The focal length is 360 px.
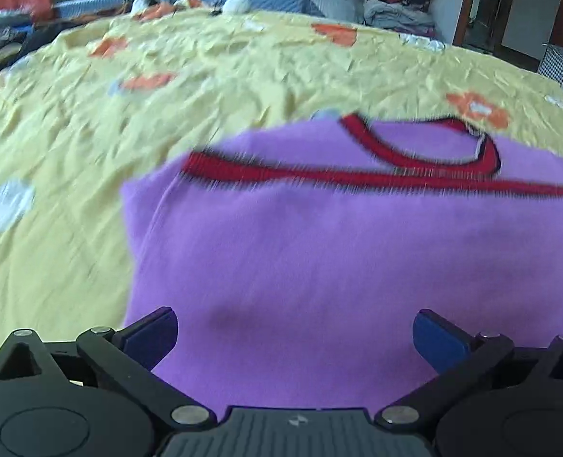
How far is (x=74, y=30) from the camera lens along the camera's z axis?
0.524 metres

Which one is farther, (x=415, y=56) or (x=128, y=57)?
(x=415, y=56)

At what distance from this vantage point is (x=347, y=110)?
0.362 m

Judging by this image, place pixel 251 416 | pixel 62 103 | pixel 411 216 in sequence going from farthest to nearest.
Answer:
pixel 62 103 > pixel 411 216 > pixel 251 416

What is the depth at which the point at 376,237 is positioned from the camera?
0.229 m

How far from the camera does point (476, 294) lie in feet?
0.656

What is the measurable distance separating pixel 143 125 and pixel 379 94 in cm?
27.2

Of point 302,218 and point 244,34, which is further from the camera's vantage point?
point 244,34

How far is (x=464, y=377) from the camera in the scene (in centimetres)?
6.6

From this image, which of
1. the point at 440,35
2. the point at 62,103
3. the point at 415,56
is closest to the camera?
the point at 62,103

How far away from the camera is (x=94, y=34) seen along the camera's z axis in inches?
21.37

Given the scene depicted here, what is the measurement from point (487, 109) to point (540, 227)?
0.240 m

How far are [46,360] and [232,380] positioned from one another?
102 mm

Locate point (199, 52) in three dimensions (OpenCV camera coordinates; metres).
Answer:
(-0.120, -0.252, 0.463)

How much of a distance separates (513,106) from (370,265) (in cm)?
42.4

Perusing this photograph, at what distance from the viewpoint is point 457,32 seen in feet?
6.557

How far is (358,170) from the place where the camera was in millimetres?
276

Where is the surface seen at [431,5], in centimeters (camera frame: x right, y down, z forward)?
(99.1, -150.2, 191.3)

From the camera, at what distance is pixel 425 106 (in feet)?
1.280

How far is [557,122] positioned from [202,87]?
0.526 m

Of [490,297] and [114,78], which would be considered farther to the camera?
[114,78]

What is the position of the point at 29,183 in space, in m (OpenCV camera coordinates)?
(-0.226, -0.040, 0.261)

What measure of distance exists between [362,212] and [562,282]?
169mm
